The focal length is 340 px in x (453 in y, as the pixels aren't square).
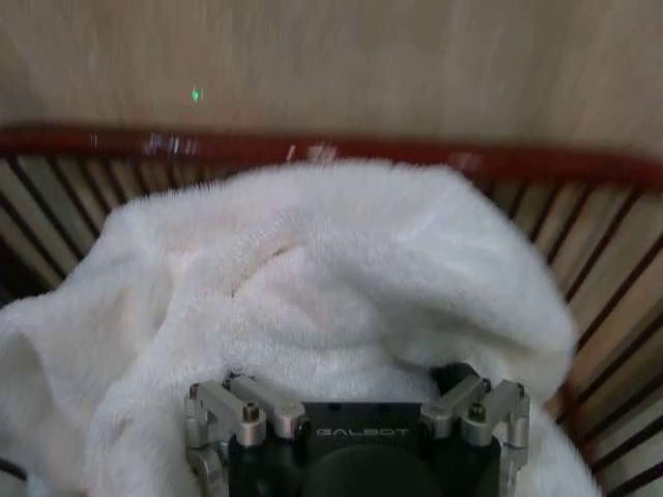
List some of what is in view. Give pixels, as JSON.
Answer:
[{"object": "white towel", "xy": [310, 299]}]

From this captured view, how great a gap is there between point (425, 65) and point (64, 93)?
19.1cm

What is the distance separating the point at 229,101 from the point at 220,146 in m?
0.019

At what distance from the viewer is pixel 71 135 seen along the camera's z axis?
185mm

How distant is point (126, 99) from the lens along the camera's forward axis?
177 millimetres

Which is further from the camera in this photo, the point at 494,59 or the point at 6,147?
the point at 6,147

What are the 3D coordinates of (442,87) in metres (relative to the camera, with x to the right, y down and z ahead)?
(0.056, -0.065, 0.173)

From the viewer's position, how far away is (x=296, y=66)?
0.176m

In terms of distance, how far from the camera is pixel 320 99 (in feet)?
0.584

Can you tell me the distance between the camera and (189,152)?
0.611 ft

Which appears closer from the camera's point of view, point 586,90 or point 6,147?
point 586,90

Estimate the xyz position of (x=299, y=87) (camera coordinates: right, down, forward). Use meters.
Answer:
(-0.019, -0.066, 0.178)

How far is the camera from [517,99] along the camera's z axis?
167 mm

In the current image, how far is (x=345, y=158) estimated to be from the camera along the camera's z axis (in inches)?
6.74

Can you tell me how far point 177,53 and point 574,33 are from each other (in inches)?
7.76

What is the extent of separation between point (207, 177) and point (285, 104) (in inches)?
2.08

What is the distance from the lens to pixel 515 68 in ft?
0.545
